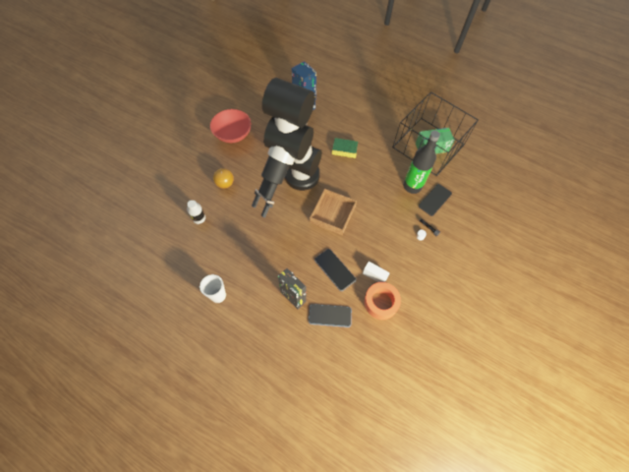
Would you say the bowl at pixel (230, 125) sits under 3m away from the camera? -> yep
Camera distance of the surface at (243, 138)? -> about 1.57m
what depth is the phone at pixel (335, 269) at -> about 1.36m
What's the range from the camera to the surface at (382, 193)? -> about 1.51m
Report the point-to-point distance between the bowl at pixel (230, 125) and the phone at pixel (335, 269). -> about 0.78m
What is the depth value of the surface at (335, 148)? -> about 1.57m
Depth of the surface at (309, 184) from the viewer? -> about 1.48m
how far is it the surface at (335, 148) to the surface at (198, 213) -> about 0.60m
